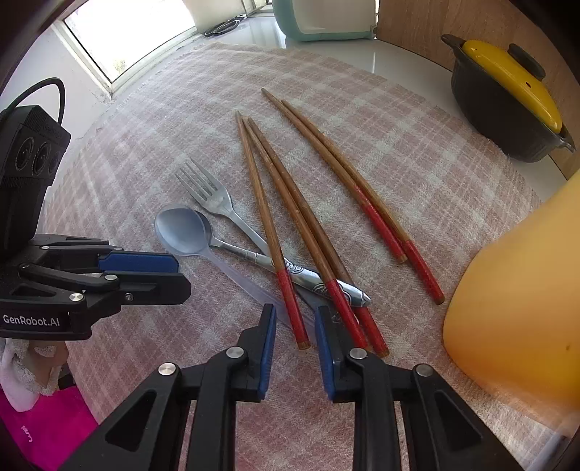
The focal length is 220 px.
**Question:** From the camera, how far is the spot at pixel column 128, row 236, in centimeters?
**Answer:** 17.4 centimeters

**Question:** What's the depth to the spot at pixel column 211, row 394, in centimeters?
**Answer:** 5.6 centimeters

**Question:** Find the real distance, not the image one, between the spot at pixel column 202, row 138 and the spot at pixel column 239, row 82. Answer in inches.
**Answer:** 4.1 inches

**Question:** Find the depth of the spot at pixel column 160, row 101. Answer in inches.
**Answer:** 9.4 inches

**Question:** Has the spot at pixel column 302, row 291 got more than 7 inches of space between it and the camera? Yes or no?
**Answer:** no

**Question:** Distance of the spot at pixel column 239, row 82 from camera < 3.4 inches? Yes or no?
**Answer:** no

